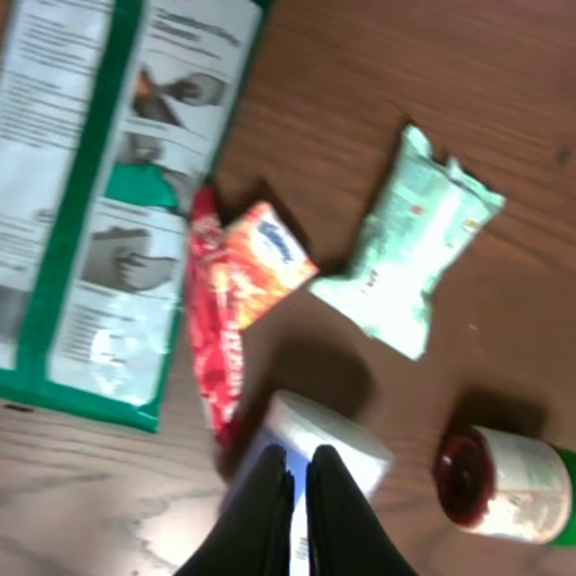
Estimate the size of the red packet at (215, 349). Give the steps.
Actual size ~ 15.2 cm
Endpoints: (199, 193), (226, 447)
Apparent size = sqrt((226 - 199)**2 + (447 - 193)**2) = 255 px
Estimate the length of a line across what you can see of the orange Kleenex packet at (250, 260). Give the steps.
Actual size ~ 5.1 cm
Endpoints: (228, 231), (280, 300)
Apparent size = sqrt((280 - 228)**2 + (300 - 231)**2) = 86 px
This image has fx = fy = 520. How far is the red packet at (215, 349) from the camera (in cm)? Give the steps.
Depth = focal length * actual size / apparent size = 520 * 15.2 / 255 = 31.0 cm
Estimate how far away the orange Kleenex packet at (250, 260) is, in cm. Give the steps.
Depth = focal length * actual size / apparent size = 520 * 5.1 / 86 = 30.8 cm
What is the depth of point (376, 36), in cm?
34.4
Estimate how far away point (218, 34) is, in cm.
29.5
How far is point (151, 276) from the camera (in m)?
0.288
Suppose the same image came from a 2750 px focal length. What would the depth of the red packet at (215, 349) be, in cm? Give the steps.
Depth = focal length * actual size / apparent size = 2750 * 15.2 / 255 = 163.9 cm
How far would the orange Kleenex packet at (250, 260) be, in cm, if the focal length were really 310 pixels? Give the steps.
Depth = focal length * actual size / apparent size = 310 * 5.1 / 86 = 18.4 cm
